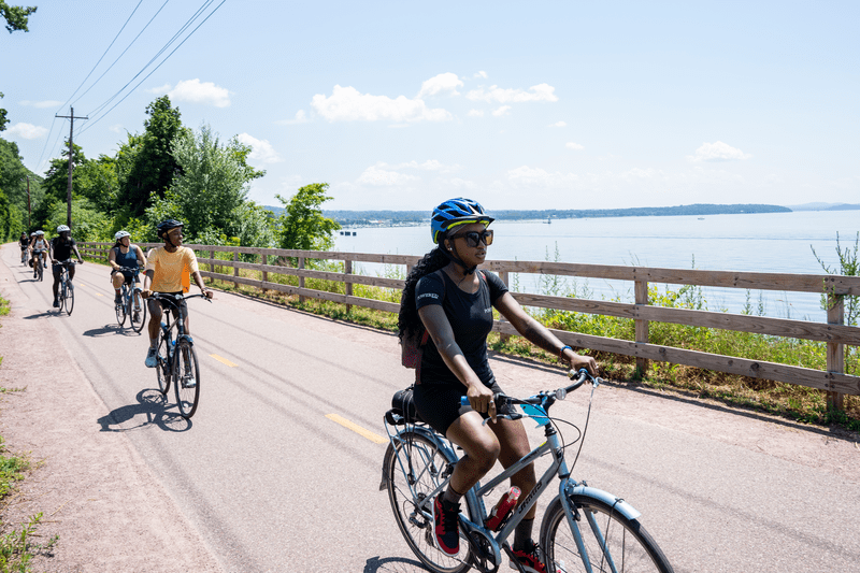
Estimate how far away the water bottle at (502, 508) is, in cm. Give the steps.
Endpoints: (516, 486), (489, 529)
True span ≈ 24.4 cm
Span in pixels = √((516 - 489)² + (529 - 486)²) = 51 px
Focal length ≈ 600 px
Depth = focal length · true span / span in pixels = 600 · 24.4 / 51 = 287.1 cm
